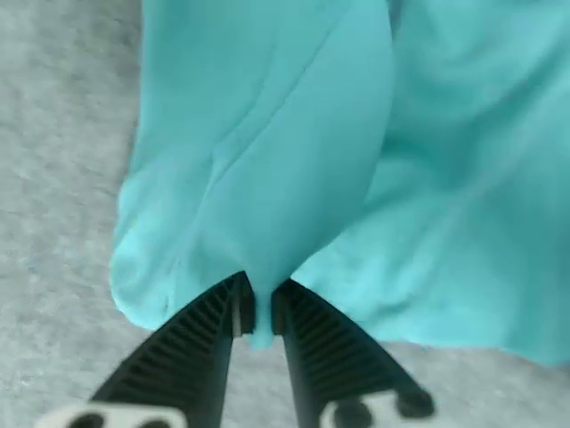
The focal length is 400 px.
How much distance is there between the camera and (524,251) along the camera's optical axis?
0.199 meters

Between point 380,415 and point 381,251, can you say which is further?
point 381,251

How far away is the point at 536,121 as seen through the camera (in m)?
0.171

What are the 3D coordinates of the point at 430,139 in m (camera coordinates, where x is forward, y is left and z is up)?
(0.182, -0.066, 0.034)

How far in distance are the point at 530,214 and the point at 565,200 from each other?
16mm

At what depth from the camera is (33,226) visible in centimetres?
23.3

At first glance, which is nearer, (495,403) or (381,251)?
(381,251)

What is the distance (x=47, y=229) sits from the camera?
0.763ft

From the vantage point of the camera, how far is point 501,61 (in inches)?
6.45

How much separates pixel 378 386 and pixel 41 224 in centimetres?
22.0

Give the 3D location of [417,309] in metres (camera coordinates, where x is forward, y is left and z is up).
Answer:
(0.213, -0.071, -0.050)

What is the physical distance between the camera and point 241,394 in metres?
0.251

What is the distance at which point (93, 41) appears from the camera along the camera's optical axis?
0.641 feet

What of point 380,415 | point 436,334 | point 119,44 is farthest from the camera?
point 436,334

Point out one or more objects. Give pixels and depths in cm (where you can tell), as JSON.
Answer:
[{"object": "grey table cover", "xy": [53, 178], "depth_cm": 22.2}, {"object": "teal shirt", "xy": [294, 152]}]

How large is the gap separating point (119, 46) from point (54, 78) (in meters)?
0.040

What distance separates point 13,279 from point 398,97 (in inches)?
9.61

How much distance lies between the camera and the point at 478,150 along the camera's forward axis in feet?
0.601
